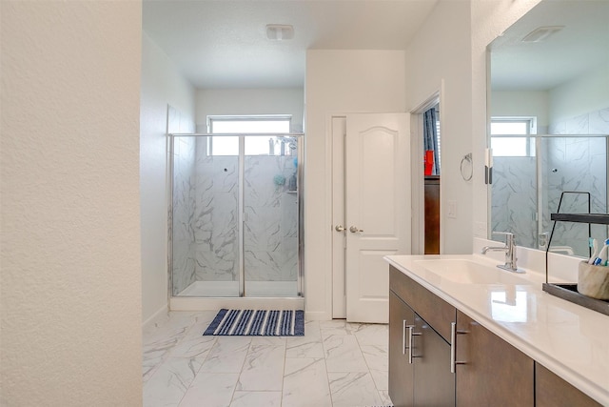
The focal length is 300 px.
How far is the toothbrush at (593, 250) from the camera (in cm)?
101.1
